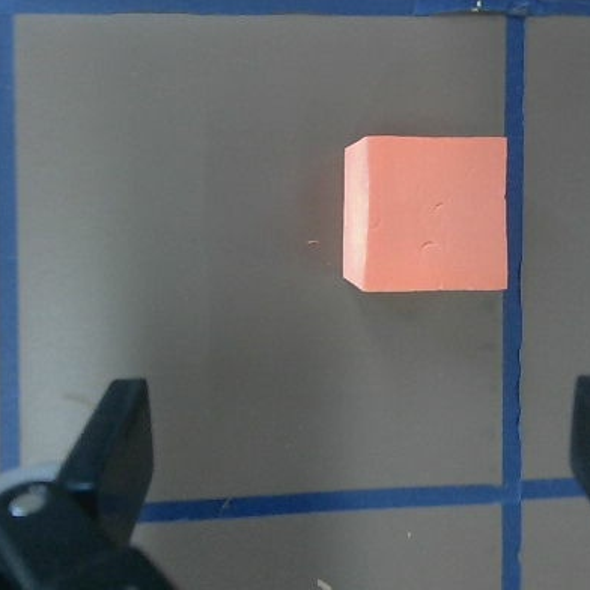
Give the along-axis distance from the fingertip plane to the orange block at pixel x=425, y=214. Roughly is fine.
0.13 m.
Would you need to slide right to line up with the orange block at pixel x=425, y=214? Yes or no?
Yes.
